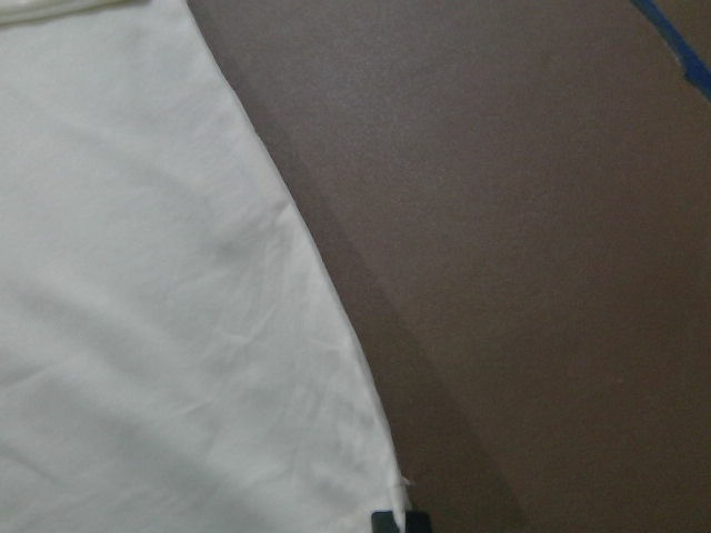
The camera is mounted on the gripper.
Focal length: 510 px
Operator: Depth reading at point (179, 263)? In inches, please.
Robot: approximately 7.7 inches
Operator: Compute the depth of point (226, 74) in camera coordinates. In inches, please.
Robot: approximately 8.7 inches
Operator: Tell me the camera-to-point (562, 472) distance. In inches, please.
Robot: approximately 6.4 inches
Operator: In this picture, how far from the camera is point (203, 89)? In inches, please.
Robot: approximately 8.6 inches
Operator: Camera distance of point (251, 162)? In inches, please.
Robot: approximately 8.1 inches
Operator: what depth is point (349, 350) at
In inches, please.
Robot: approximately 7.1 inches
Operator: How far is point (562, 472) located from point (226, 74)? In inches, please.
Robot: approximately 7.8 inches
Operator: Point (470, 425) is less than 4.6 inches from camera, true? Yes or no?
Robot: no
